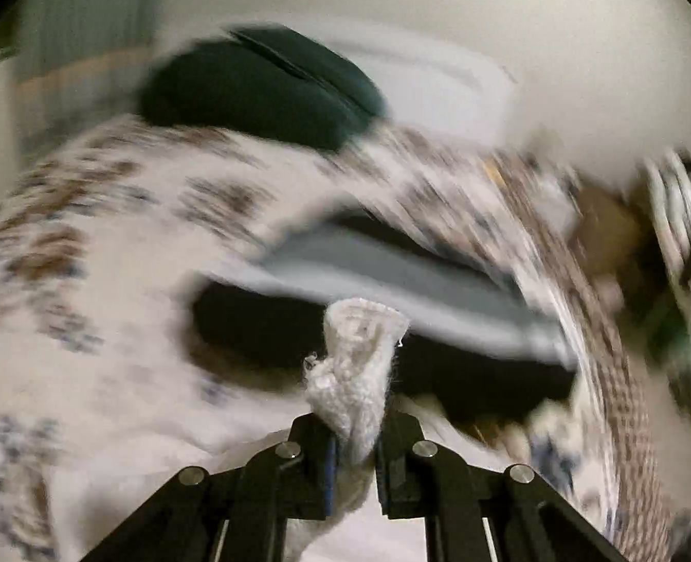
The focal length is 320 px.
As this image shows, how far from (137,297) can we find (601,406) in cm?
66.2

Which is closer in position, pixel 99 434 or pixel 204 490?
pixel 204 490

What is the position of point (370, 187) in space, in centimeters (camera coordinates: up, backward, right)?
(20.7, -68.2, 5.4)

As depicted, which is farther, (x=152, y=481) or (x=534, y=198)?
(x=534, y=198)

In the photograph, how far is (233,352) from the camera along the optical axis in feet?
1.055

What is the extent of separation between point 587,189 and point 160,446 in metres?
1.863

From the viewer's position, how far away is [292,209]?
0.556 meters

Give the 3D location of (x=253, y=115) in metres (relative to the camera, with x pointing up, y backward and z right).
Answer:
(0.470, -0.786, -0.259)

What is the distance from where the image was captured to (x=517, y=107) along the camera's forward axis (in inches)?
48.15

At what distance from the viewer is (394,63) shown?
113.8 centimetres

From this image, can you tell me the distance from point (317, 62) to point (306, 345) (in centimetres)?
97.9

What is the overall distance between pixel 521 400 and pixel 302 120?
81.9 cm

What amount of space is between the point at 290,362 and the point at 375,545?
182 mm

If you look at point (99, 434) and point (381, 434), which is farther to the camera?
point (99, 434)

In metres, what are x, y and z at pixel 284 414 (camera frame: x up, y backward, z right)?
(-0.127, -0.282, -0.060)

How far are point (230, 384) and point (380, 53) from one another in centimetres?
139.1

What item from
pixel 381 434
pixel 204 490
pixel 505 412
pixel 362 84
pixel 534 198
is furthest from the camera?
pixel 534 198

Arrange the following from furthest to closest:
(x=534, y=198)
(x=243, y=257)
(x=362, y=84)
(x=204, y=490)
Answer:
(x=534, y=198) → (x=362, y=84) → (x=243, y=257) → (x=204, y=490)

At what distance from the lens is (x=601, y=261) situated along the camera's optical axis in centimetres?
127.6

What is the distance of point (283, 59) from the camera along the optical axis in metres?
0.812

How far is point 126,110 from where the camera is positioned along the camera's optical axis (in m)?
1.114

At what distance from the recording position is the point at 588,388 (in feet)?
1.130

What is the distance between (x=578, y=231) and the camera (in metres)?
1.290
